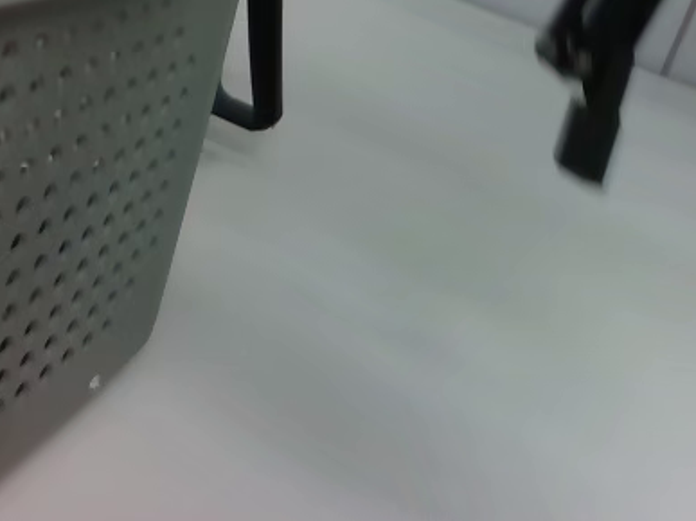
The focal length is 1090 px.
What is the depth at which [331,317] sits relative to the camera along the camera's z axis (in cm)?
44.0

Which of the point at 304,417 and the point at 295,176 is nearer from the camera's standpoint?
the point at 304,417

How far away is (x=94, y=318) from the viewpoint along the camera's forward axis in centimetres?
32.0

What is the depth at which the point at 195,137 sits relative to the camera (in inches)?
13.32

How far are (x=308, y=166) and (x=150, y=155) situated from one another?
249 millimetres

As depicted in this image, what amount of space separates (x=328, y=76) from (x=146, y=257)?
35.7 centimetres

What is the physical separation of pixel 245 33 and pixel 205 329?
325 millimetres

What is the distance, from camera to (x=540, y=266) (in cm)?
52.9

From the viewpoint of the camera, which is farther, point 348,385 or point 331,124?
point 331,124

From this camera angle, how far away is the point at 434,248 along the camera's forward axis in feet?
1.69

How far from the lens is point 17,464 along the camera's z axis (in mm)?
327

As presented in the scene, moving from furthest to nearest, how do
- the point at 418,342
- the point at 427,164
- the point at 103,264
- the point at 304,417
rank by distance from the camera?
the point at 427,164, the point at 418,342, the point at 304,417, the point at 103,264

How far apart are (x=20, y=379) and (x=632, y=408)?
251 millimetres

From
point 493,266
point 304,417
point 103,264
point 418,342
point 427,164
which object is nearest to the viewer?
point 103,264

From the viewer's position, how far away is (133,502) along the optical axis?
326 mm

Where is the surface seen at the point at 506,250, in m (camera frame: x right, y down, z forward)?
(0.078, -0.005, 0.535)

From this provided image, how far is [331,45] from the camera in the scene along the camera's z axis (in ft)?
2.38

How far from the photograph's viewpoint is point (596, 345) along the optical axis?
0.48 metres

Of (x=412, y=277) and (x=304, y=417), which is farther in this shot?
(x=412, y=277)

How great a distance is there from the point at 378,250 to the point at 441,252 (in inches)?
1.31

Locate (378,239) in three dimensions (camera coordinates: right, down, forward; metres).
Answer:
(0.014, -0.010, 0.509)

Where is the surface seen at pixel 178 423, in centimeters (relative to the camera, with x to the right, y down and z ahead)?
(-5.5, 5.3, 36.1)

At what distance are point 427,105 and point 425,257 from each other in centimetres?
19.6
